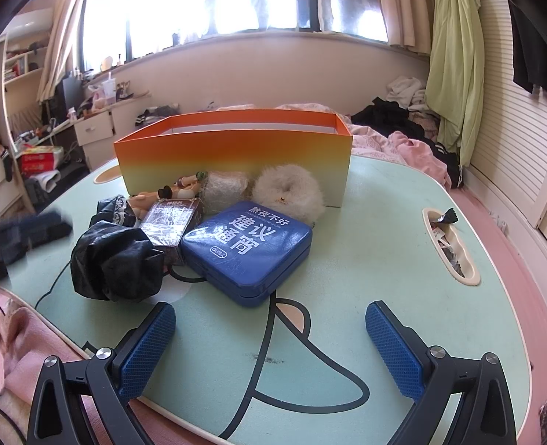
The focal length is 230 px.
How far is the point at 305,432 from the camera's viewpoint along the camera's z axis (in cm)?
6.2

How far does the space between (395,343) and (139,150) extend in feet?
0.81

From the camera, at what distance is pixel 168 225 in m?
0.14

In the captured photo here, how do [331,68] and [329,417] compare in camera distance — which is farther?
[331,68]

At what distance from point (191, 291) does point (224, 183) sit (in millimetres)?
87

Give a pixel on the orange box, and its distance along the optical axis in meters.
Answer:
[234,155], 0.181 meters

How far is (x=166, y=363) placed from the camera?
86mm

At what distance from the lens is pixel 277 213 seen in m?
0.15

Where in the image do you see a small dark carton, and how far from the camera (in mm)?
(172,225), 144 mm

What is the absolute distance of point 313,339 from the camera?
101mm

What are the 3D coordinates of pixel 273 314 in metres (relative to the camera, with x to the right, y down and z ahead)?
(0.000, 0.049, 0.114)

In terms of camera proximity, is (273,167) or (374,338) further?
(273,167)

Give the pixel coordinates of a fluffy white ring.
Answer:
(290, 192)

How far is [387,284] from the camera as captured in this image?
12.8 centimetres

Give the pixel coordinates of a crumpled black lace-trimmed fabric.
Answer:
(115, 263)

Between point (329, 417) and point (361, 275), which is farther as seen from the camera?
point (361, 275)

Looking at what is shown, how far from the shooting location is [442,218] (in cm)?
18.4

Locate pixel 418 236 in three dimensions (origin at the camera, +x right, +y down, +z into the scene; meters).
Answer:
(0.126, 0.010, 0.168)

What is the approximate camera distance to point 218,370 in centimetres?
8.7

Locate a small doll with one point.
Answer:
[178, 190]

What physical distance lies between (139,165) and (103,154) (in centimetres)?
131.7

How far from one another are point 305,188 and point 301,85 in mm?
1254

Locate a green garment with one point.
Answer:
(455,74)
